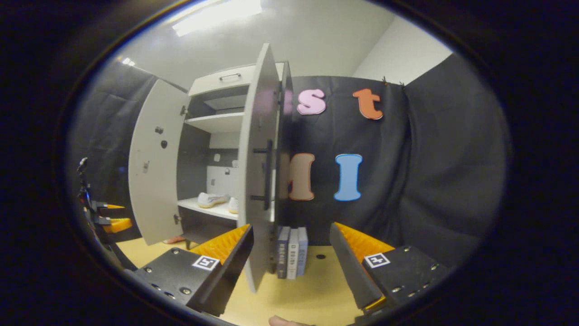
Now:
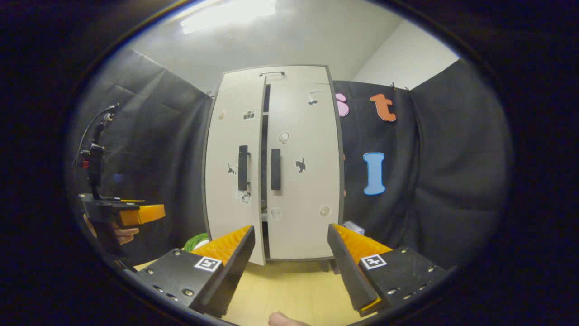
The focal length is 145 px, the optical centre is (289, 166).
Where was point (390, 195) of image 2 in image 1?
[366, 203]
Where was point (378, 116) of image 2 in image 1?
[360, 113]
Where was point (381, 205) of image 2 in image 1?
[354, 213]
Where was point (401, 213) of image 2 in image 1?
[379, 224]
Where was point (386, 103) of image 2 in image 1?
[372, 99]
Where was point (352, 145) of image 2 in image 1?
[324, 145]
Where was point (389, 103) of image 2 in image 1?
[376, 99]
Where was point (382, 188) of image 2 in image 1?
[357, 194]
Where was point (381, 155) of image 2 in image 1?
[358, 157]
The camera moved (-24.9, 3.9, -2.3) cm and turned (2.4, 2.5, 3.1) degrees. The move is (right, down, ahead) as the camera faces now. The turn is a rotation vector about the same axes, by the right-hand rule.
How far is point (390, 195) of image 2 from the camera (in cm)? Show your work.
In image 1: (366, 203)
Lens distortion: too large to triangulate
Depth by eye ≈ 82.7 cm
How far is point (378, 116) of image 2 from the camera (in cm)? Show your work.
In image 1: (360, 113)
Lens distortion: too large to triangulate
Depth by eye ≈ 86.7 cm
